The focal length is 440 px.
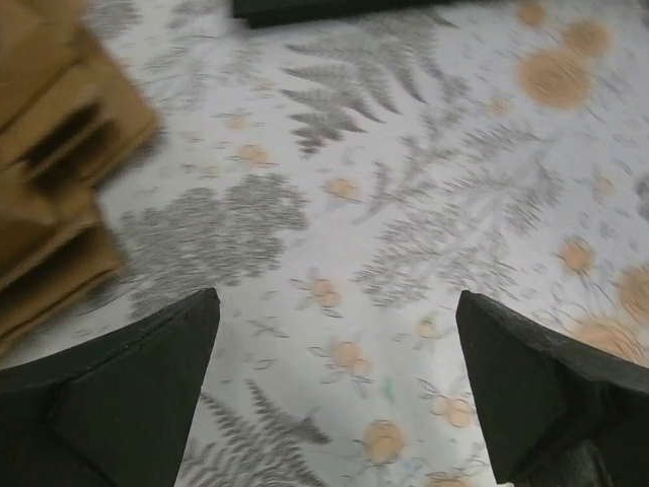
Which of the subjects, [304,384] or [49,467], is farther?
[304,384]

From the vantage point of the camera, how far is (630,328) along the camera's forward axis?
211 millimetres

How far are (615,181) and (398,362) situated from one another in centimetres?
16.2

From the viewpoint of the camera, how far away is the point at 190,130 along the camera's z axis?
0.274 metres

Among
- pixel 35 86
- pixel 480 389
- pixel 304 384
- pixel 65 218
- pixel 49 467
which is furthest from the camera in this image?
pixel 35 86

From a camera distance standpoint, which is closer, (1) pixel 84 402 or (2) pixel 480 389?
(1) pixel 84 402

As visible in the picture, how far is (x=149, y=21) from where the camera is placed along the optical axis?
1.020 ft

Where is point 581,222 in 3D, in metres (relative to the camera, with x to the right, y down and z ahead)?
(0.141, -0.011, 0.233)

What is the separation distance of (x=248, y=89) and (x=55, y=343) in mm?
184

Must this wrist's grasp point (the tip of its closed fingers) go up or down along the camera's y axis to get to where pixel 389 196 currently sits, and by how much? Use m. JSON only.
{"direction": "up", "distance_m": 0.047}

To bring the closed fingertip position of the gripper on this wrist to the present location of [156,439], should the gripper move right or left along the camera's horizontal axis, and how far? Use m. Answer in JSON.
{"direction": "left", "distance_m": 0.044}

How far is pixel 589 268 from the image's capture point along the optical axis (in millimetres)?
223

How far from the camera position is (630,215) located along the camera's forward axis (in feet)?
0.762

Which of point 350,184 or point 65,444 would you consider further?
point 350,184

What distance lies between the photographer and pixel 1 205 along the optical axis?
232 mm

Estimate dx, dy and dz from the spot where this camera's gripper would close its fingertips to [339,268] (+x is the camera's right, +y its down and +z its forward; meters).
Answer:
(0.005, -0.007, 0.085)

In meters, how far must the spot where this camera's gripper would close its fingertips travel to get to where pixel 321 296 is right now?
0.081

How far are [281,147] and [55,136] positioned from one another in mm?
123

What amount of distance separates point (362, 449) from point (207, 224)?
14.4cm

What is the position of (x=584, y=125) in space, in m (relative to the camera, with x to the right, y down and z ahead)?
(0.156, -0.071, 0.255)

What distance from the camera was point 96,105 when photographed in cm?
24.4

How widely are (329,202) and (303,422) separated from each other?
117 mm

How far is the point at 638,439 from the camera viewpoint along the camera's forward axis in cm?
5.7

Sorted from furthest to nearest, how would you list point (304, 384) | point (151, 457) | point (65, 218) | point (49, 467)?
point (65, 218), point (304, 384), point (151, 457), point (49, 467)

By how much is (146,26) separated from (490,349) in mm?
314

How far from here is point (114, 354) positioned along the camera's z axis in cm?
9.0

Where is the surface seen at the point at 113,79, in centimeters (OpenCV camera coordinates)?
(-12.9, -10.0, 27.1)
